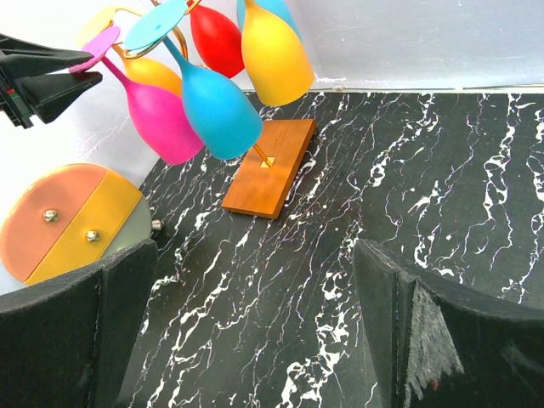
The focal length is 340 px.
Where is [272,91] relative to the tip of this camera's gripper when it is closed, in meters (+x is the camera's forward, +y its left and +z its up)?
(0.272, -0.008, 0.163)

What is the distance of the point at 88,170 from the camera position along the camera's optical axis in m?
0.552

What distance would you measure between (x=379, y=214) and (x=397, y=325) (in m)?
0.414

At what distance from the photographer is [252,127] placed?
1.369 feet

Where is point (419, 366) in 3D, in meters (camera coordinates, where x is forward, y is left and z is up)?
(0.087, -0.039, -0.042)

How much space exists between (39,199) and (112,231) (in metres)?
0.127

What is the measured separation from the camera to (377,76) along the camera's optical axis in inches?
24.77

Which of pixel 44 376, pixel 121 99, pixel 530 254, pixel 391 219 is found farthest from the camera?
pixel 121 99

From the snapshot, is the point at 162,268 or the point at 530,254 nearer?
the point at 530,254

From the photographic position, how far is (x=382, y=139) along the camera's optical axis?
565 mm

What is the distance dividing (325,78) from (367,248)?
2.098 feet

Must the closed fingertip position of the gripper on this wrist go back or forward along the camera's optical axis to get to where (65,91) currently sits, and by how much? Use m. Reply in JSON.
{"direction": "forward", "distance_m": 0.206}

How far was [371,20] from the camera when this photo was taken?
0.548 metres

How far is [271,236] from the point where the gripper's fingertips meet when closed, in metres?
0.418

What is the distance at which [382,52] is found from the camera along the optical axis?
58.4 centimetres

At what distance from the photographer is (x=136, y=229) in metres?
0.638

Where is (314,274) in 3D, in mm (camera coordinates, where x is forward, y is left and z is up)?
(494, -62, -100)

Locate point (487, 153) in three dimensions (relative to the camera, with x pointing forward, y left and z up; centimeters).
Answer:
(46.9, -30.4, 7.6)

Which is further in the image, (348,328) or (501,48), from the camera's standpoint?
(501,48)

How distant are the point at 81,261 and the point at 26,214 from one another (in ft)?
0.376

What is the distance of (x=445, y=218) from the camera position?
0.448 metres

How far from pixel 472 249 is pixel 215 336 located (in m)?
0.382

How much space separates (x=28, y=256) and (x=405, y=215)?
571mm

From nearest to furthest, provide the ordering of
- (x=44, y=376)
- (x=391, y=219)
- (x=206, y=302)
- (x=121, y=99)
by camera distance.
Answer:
1. (x=44, y=376)
2. (x=391, y=219)
3. (x=206, y=302)
4. (x=121, y=99)

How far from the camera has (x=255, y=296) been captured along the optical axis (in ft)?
1.708

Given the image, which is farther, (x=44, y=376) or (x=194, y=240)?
(x=194, y=240)

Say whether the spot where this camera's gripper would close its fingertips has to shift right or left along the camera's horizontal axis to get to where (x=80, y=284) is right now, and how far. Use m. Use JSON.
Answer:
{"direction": "left", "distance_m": 0.043}
